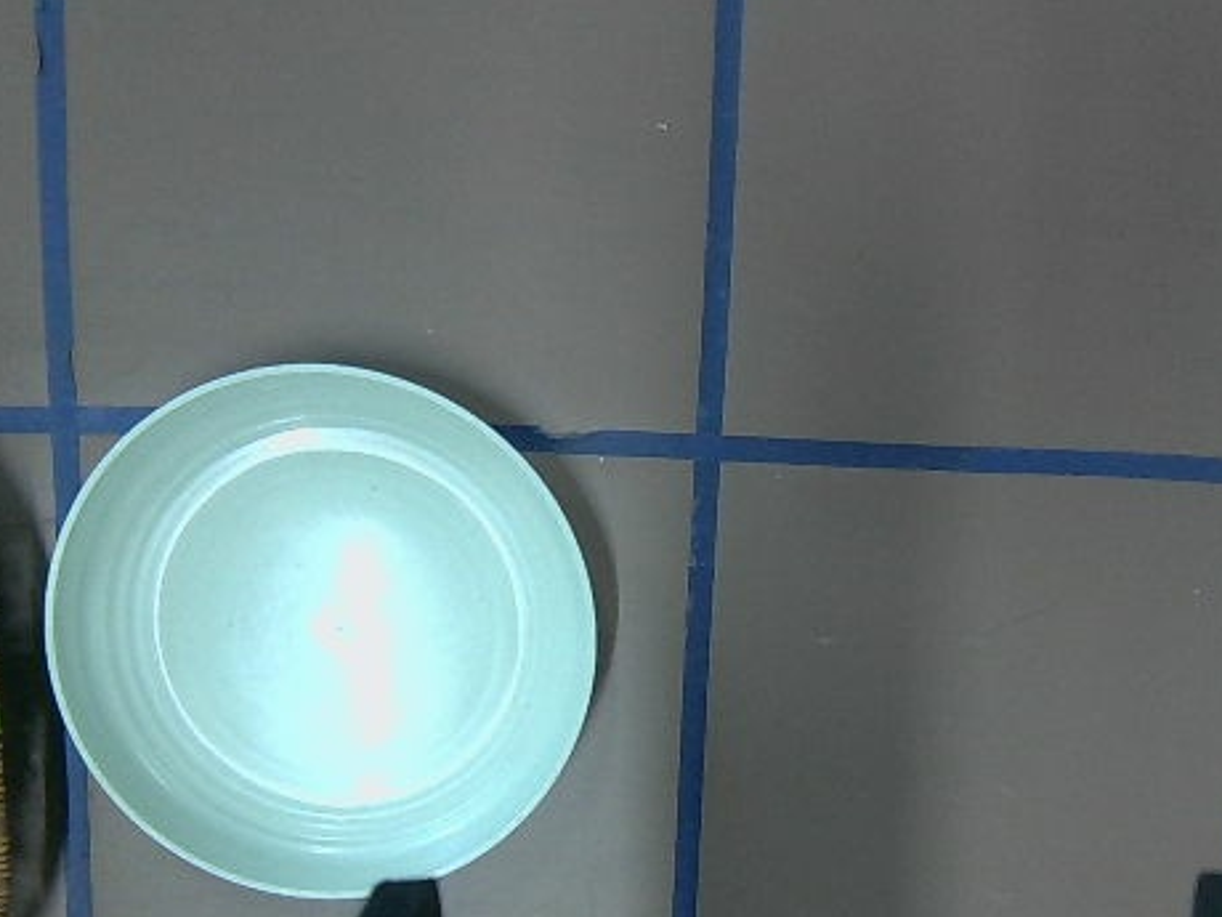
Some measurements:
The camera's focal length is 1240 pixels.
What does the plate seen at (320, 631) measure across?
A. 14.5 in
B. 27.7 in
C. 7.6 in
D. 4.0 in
C

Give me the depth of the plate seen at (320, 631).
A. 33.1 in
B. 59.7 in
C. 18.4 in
C

